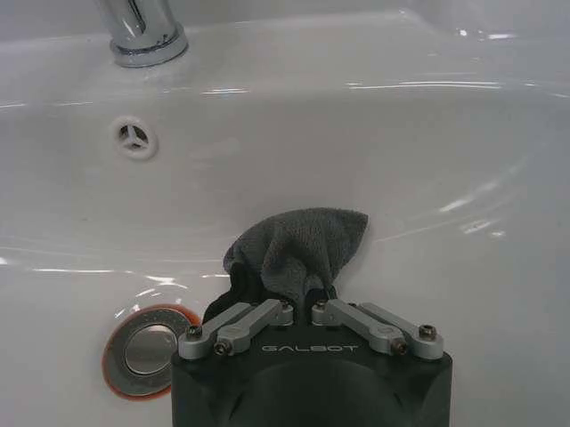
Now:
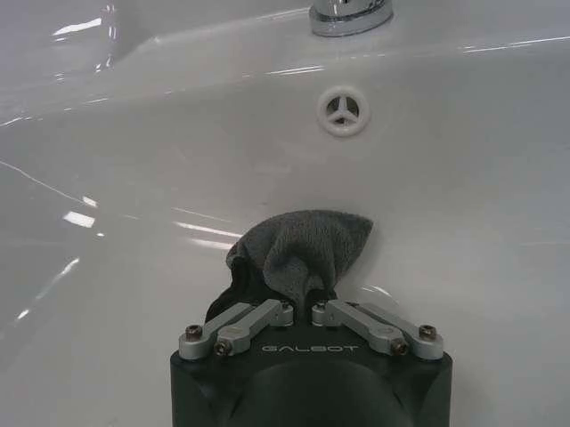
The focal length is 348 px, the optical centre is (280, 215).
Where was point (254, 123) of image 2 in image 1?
[56, 147]
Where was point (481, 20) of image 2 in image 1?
[237, 64]
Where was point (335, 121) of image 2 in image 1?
[130, 146]
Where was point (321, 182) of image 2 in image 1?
[127, 200]
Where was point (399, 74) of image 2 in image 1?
[173, 108]
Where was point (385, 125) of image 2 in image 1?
[172, 150]
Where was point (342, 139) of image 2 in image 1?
[138, 162]
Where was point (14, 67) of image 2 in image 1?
out of view
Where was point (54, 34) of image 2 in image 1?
out of view
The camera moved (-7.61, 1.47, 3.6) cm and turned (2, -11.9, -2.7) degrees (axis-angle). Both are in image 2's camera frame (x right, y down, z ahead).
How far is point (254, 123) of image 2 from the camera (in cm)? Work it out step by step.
In image 1: (56, 147)
Lens distortion: small
Corrected for the turn = (56, 147) rotated by (-2, 11.9, 2.7) degrees = (151, 158)
Shift in x = 151 - 254 = -103 px
Pixels from centre = 151 - 280 = -129 px
Depth = (focal length × move right - pixels from centre × move ahead) / shift = (348 × (-7.61) - (-129) × 3.6) / (-103) = (-2648.28 - (-464.4)) / (-103) = -2183.88 / (-103) = 21.2 cm
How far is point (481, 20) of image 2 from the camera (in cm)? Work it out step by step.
In image 1: (237, 64)
Lens distortion: small
Corrected for the turn = (237, 64) rotated by (-2, 11.9, 2.7) degrees = (316, 78)
Shift in x = 316 - 481 = -165 px
Pixels from centre = 316 - 280 = 36 px
Depth = (focal length × move right - pixels from centre × move ahead) / shift = (348 × (-7.61) - 36 × 3.6) / (-165) = (-2648.28 - 129.6) / (-165) = -2777.88 / (-165) = 16.8 cm
